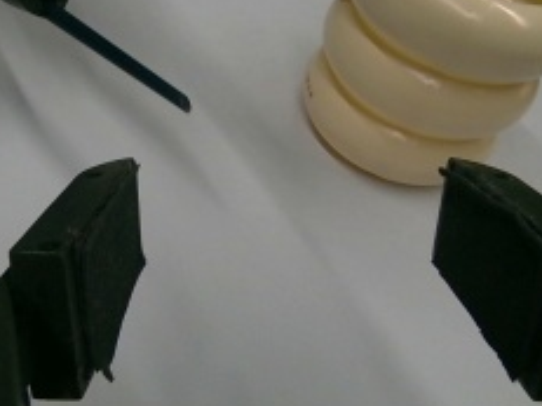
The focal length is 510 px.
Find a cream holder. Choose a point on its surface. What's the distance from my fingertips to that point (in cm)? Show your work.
Where the fingertips would meet: at (285, 205), depth: about 11.2 cm
Cream holder: at (458, 15), depth: about 18.7 cm
Forward = object depth - fingertip depth = 18.7 - 11.2 = 7.5 cm
Right of the fingertips: about 7.0 cm
Down from the fingertips: about -6.6 cm
Straight-line distance = sqrt(forward^2 + right^2 + down^2) = sqrt(7.5^2 + 7.0^2 + (-6.6)^2) = 12.2 cm
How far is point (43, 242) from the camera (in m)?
0.069
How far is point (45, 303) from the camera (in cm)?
6.9
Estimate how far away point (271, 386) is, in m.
0.180
